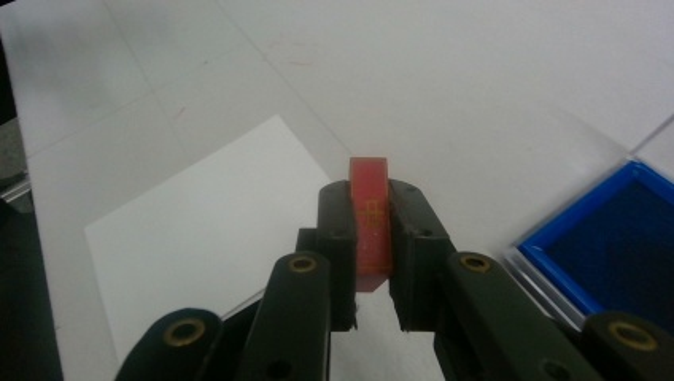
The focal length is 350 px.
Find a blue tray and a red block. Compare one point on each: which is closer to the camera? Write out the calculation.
Blue tray: pixel (608, 243), depth ≈ 16.2 cm
Red block: pixel (369, 223), depth ≈ 9.3 cm
Depths: 9.3 < 16.2
Answer: red block
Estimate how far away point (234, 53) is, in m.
0.293
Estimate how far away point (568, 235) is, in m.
0.166
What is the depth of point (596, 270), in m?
0.157
